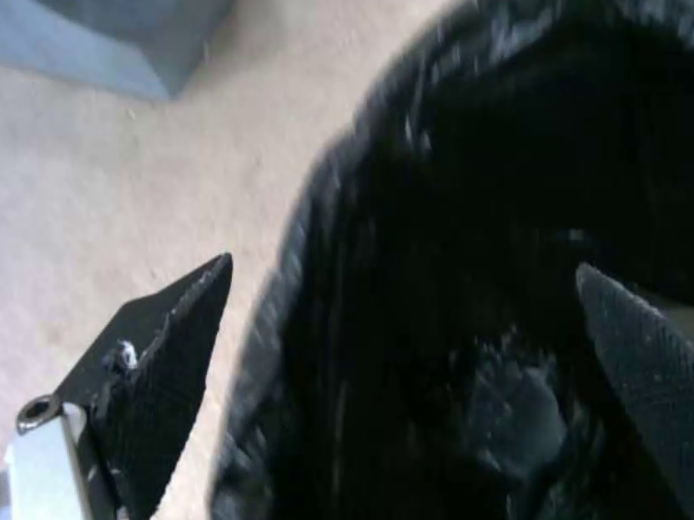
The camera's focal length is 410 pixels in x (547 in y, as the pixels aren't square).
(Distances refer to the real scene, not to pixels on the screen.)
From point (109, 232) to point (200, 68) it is 217 mm.
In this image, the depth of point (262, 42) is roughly 596 mm.
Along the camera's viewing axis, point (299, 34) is 584 mm out.
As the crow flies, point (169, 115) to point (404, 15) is 340 mm.
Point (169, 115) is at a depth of 582 mm.
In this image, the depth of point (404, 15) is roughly 554 mm.
